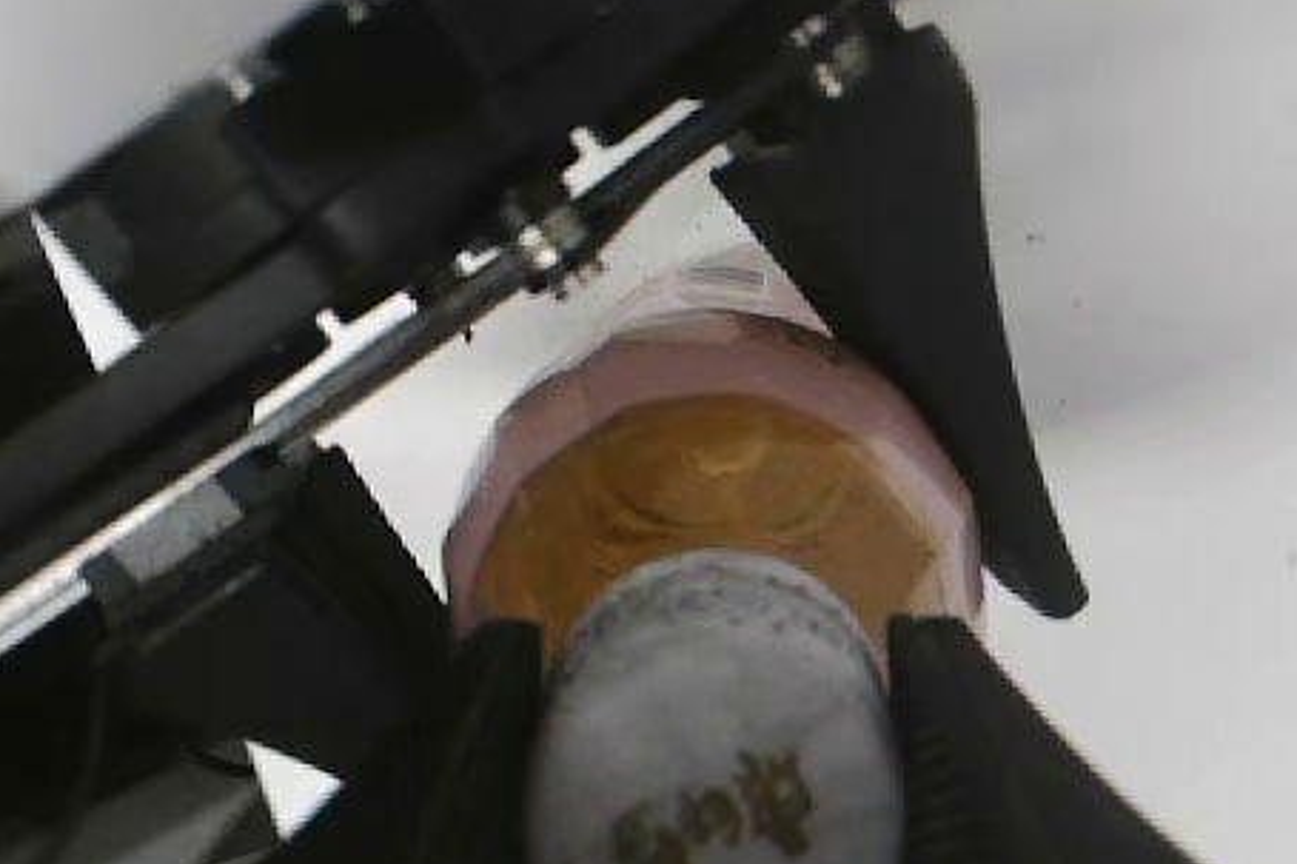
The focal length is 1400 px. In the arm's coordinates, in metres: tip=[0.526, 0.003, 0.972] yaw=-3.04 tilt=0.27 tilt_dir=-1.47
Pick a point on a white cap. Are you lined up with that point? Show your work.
White cap: pixel (714, 777)
Going straight down, the gripper lands at: (720, 731)
Offset right in the image ≈ -0.001 m
Offset up in the image ≈ 0.004 m
Image right, in the arm's axes = (cos(yaw), sin(yaw)) = (cos(-3.04), sin(-3.04)) = (-0.995, -0.101)
Image up, in the arm's axes = (-sin(yaw), cos(yaw)) = (0.101, -0.995)
Move = offset right × image right + offset up × image up = -0.001 × (-0.995, -0.101) + 0.004 × (0.101, -0.995) = (0.001, -0.004) m
Target = tip + move = (0.526, 0.003) + (0.001, -0.004) = (0.527, -0.001) m
Distance to move = √(0.001² + (-0.004)²) = 0.004 m
Lined up (within 0.02 m)? 0.004 < 0.02, so yes
